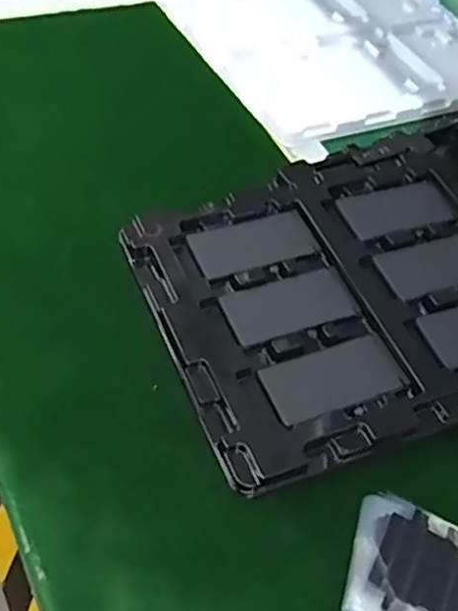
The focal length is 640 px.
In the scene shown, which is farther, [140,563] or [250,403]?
[250,403]

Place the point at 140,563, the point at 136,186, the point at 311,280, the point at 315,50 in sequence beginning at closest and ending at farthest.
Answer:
1. the point at 140,563
2. the point at 311,280
3. the point at 136,186
4. the point at 315,50

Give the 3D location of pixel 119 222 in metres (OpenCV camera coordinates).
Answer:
(-0.081, -0.060, 0.482)

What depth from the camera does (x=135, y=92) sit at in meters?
0.61

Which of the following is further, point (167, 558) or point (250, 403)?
point (250, 403)

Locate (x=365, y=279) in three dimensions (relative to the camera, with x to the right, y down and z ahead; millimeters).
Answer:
(96, -17, 462)

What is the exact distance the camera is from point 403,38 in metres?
0.76

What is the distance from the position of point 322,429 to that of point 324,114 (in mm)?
341

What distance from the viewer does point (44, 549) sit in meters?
0.33

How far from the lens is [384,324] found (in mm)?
440

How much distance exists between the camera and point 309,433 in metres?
0.38

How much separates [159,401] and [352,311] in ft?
0.48

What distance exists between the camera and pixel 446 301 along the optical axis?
1.504 ft

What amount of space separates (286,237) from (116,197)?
0.441ft

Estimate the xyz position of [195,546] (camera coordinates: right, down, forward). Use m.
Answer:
(-0.018, 0.133, 0.341)

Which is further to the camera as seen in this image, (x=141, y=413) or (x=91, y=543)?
(x=141, y=413)

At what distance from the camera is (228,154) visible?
21.73 inches

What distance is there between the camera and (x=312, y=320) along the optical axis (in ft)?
1.42

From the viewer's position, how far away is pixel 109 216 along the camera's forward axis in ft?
1.59

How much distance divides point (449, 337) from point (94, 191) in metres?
0.28

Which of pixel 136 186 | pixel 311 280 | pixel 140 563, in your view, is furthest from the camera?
pixel 136 186

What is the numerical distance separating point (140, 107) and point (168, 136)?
5.2cm

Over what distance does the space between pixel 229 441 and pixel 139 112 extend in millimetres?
338
